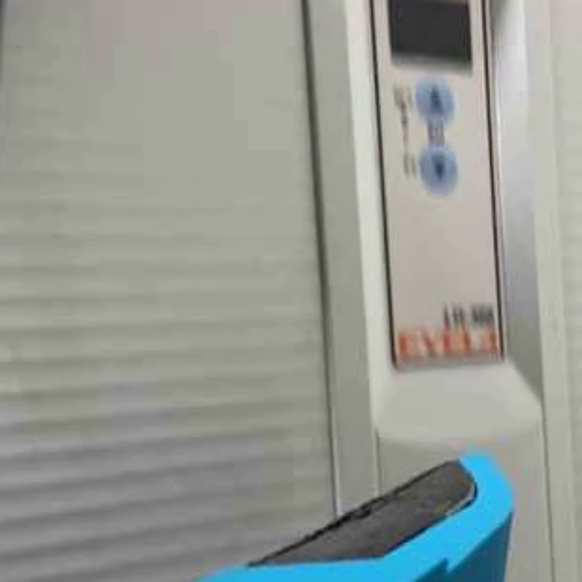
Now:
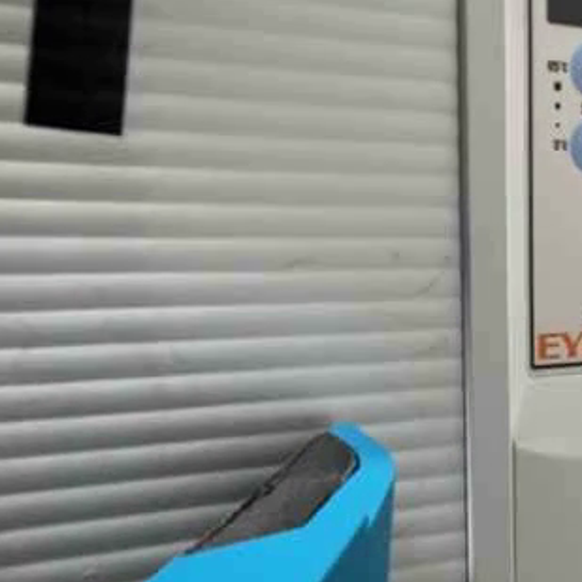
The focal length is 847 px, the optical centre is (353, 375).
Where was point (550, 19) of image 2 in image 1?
[394, 59]
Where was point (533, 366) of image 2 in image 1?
[395, 363]
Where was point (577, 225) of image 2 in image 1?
[429, 237]
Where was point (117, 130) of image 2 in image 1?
out of view
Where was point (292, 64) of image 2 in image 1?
[155, 97]
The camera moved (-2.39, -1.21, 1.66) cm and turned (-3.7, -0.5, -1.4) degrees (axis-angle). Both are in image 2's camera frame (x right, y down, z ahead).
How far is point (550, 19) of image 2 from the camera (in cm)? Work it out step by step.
Same point in image 1: (394, 59)
Lens distortion: small
Corrected for the turn = (394, 59) rotated by (3.7, 0.5, 1.4) degrees = (411, -4)
Parallax in x = 411 - 550 = -139 px
Pixels from centre = 411 - 353 = 58 px
Depth = (focal length * move right - pixels from centre * move ahead) / parallax = (847 * (-2.39) - 58 * 1.66) / (-139) = (-2024.33 - 96.28) / (-139) = -2120.61 / (-139) = 15.3 cm
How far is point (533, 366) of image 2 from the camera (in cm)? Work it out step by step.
Same point in image 1: (395, 363)
Lens distortion: small
Corrected for the turn = (395, 363) rotated by (3.7, 0.5, 1.4) degrees = (404, 309)
Parallax in x = 404 - 533 = -129 px
Pixels from centre = 404 - 353 = 51 px
Depth = (focal length * move right - pixels from centre * move ahead) / parallax = (847 * (-2.39) - 51 * 1.66) / (-129) = (-2024.33 - 84.66) / (-129) = -2108.99 / (-129) = 16.3 cm
